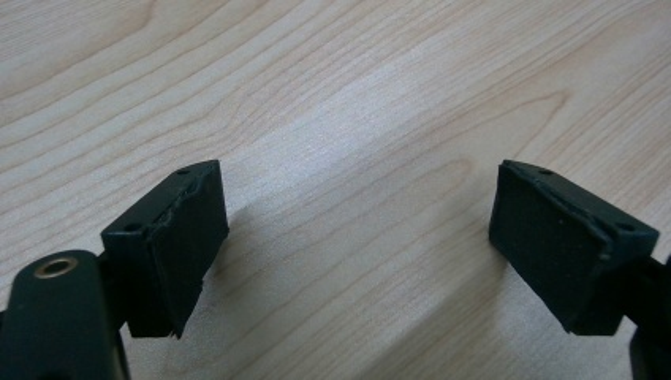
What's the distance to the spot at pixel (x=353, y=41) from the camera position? 13.2 centimeters.
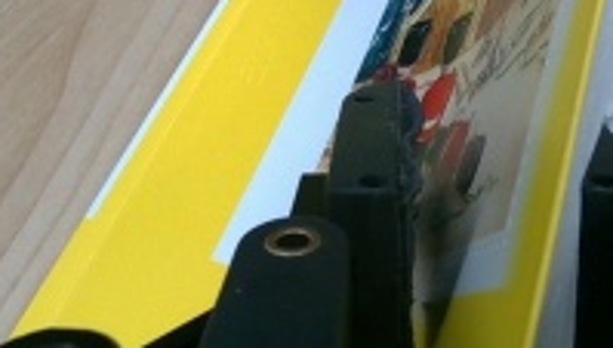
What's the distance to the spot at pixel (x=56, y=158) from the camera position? 19.5 centimeters.
